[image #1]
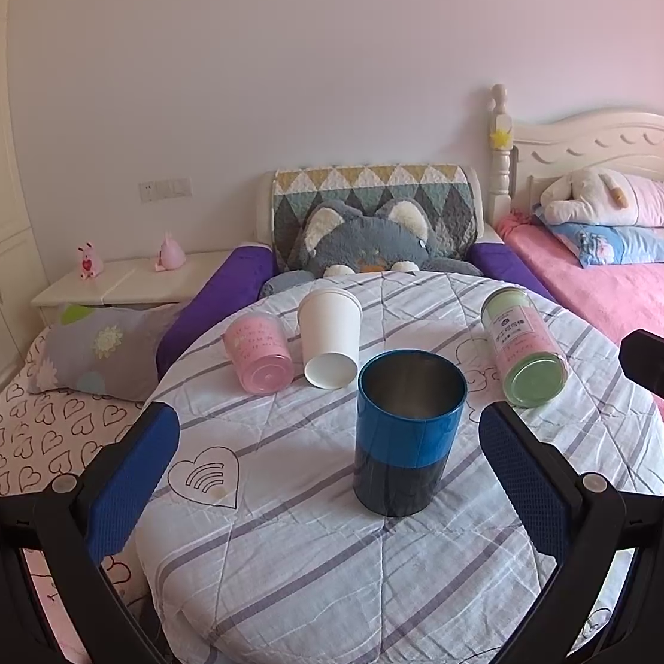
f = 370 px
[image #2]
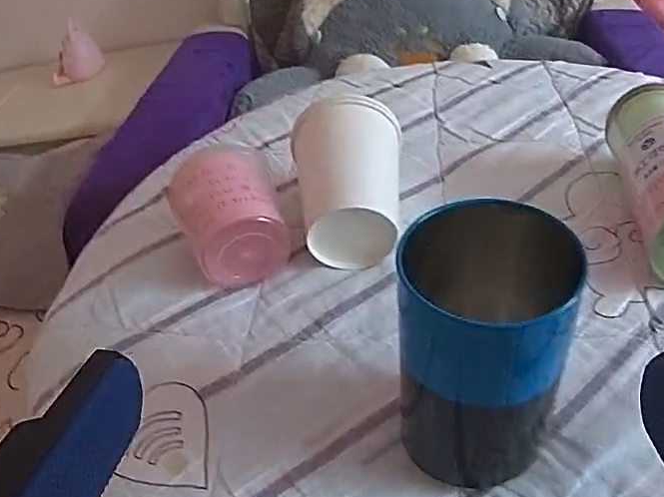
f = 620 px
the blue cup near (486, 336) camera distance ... 18.0 cm
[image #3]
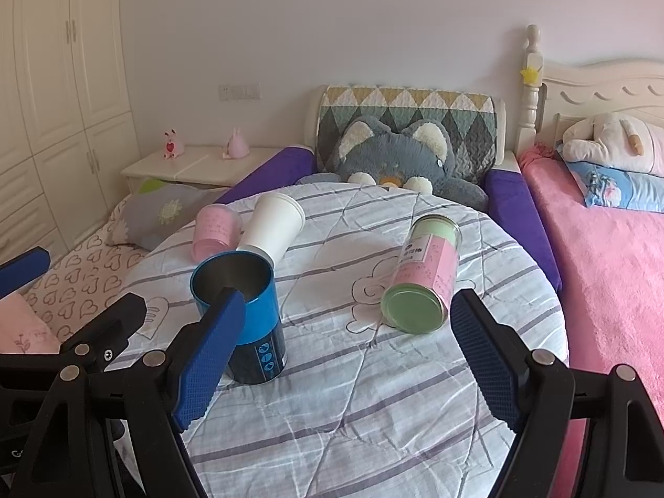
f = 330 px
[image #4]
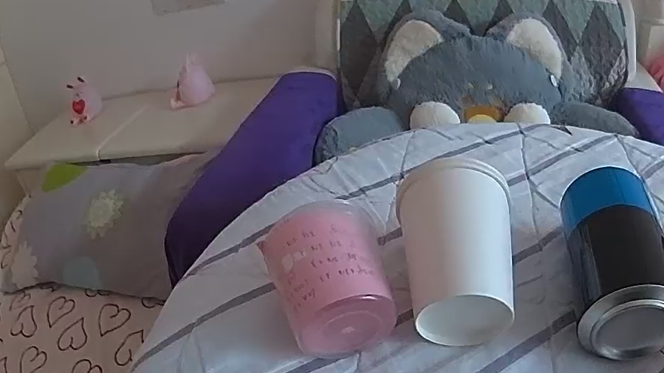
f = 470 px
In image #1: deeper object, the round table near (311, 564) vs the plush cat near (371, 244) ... The plush cat
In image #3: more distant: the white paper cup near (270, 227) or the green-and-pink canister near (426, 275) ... The white paper cup
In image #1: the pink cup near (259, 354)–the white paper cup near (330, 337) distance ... 7.1 cm
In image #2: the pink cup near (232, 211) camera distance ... 33.1 cm
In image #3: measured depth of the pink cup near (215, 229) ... 38.6 cm
